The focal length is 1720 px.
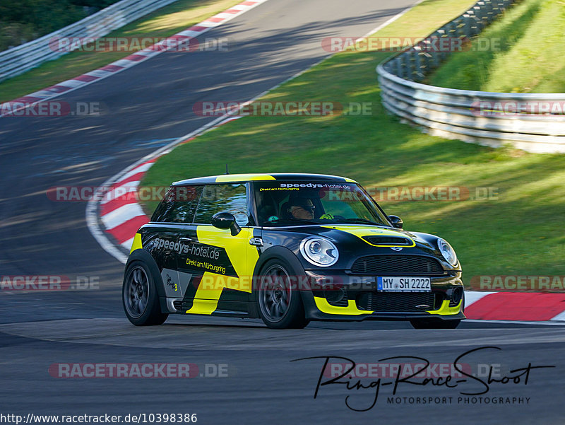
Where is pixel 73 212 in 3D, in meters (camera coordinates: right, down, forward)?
(-3.76, 0.00, 30.94)

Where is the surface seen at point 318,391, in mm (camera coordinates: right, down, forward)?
(183, 900, 8641)

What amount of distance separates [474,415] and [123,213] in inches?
879

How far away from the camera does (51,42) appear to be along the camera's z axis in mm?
60969

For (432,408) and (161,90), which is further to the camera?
(161,90)

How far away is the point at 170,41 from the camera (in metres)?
62.7

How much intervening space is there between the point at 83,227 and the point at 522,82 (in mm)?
10364

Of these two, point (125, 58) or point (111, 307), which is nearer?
point (111, 307)

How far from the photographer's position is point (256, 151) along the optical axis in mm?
36187

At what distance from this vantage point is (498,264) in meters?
20.1

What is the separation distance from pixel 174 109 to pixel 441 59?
7.28 metres

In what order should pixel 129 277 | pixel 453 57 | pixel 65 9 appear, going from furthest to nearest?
pixel 65 9 → pixel 453 57 → pixel 129 277

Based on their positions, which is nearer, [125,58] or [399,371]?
[399,371]

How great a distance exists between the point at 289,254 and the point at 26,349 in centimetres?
249

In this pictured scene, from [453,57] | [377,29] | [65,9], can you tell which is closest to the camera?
[453,57]

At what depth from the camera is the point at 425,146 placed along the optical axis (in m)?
33.0

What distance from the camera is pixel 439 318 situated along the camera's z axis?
47.7 ft

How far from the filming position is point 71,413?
27.0 ft

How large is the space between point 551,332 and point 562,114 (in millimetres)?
15783

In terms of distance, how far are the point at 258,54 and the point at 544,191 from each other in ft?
104

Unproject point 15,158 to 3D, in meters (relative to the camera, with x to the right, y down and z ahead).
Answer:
(-6.09, -1.23, 39.22)

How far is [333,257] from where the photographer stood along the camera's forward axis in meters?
14.0

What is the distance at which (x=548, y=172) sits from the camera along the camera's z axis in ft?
87.6
